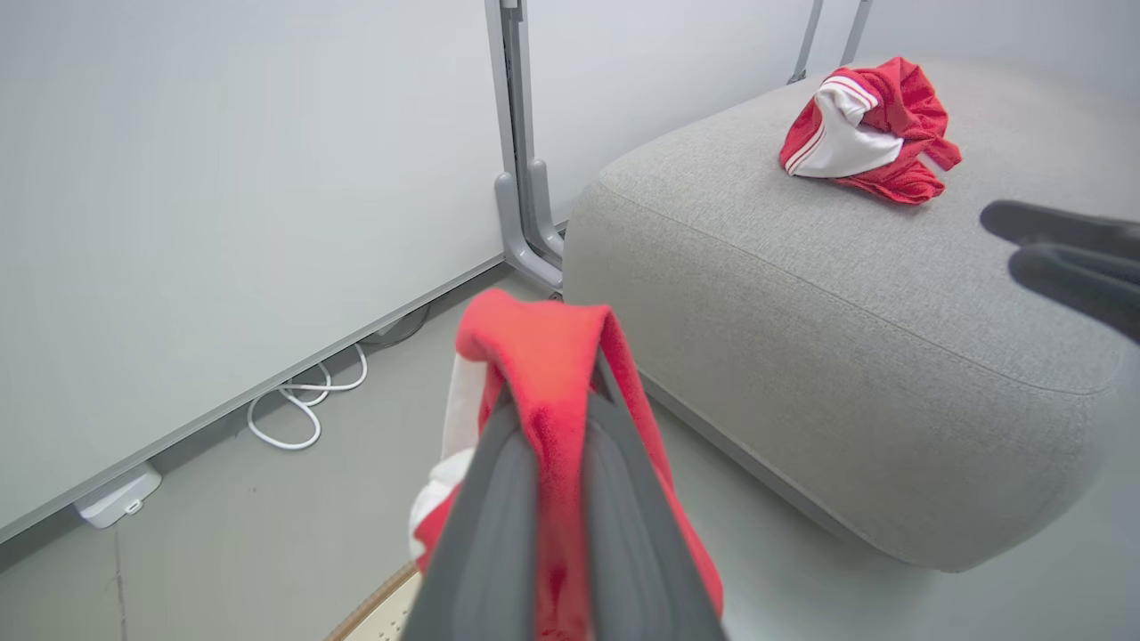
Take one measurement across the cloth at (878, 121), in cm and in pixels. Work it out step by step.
Actual size ≈ 12.4 cm
Edges: (862, 188), (895, 57)
Size in the image = √((895 - 862)² + (188 - 57)²) = 135 px
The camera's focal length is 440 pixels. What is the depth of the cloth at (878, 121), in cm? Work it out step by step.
Distance = focal length · actual size / size in the image = 440 · 12.4 / 135 = 40.4 cm
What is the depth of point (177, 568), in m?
0.51
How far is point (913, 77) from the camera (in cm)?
42.4
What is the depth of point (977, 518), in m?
0.33
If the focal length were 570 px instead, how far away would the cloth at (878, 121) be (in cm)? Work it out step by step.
Distance = focal length · actual size / size in the image = 570 · 12.4 / 135 = 52.4 cm
